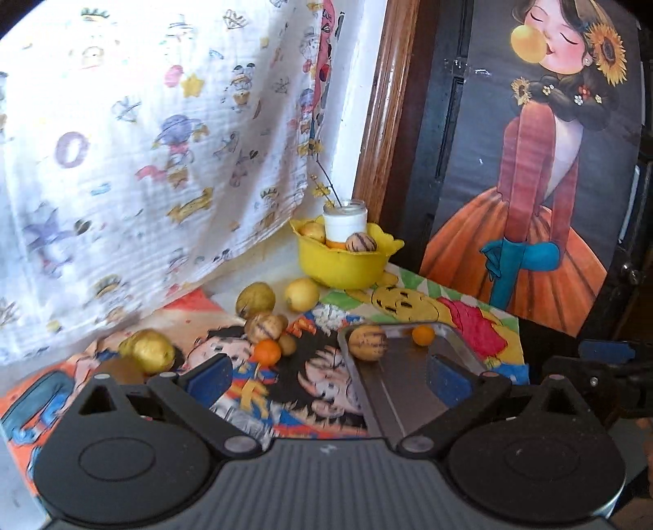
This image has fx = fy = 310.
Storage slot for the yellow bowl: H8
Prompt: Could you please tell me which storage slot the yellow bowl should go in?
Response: Slot H8

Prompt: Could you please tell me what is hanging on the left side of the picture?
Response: A printed white curtain

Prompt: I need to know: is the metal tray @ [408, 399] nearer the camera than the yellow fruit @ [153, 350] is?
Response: Nope.

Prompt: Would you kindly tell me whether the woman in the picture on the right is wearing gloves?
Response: Yes, she is.

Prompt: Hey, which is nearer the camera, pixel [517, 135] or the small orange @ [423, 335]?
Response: The small orange @ [423, 335].

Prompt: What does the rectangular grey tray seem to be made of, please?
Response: It seems to be made of metal.

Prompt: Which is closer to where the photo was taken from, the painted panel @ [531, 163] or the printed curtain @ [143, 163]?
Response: The printed curtain.

